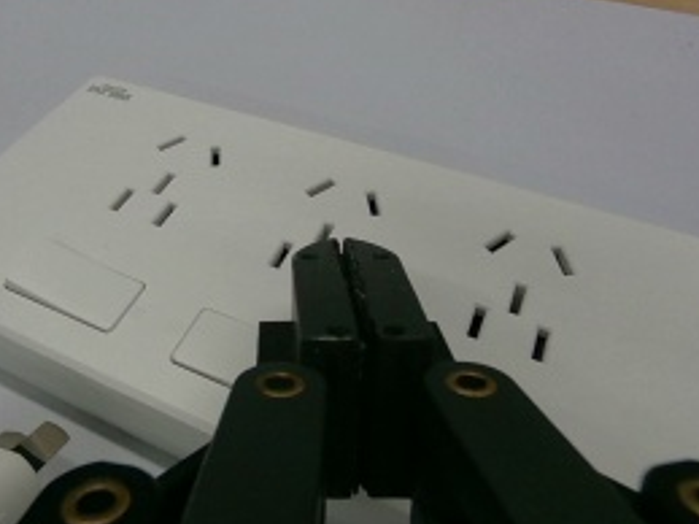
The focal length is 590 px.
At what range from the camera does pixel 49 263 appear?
124 millimetres

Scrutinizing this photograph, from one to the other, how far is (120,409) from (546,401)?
82mm

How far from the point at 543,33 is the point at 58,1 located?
8.32 inches

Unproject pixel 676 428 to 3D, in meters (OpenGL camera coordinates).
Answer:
(0.056, -0.029, -0.108)

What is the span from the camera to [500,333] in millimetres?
119

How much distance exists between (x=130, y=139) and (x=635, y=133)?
160mm

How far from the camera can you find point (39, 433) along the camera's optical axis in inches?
4.32

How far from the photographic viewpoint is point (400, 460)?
77mm

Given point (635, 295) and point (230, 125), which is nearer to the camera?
point (635, 295)

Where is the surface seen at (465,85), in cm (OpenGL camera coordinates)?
(4.1, 6.4, -21.6)

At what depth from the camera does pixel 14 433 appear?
120 millimetres

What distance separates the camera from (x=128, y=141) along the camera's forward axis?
0.501 feet

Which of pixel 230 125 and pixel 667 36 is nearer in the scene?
pixel 230 125

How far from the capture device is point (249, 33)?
0.235 meters

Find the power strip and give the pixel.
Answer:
[422,279]

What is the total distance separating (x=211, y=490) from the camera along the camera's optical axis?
0.177ft

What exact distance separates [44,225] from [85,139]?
1.27 inches

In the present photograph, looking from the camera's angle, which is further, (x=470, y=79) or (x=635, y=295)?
(x=470, y=79)
